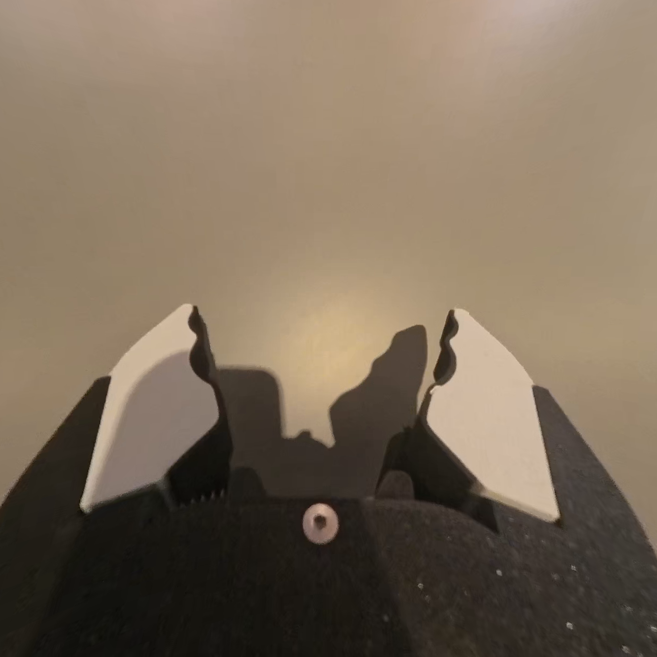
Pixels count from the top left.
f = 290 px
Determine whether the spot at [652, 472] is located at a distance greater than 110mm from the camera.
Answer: yes
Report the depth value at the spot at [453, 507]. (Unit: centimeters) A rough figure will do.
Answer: Close to 7cm.
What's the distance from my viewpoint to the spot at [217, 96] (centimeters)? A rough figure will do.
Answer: 17cm, roughly.
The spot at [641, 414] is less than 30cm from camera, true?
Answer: yes
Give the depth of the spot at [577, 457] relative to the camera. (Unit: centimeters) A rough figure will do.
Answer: Roughly 7cm.
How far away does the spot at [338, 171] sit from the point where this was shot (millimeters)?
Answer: It's roughly 172mm from the lens.
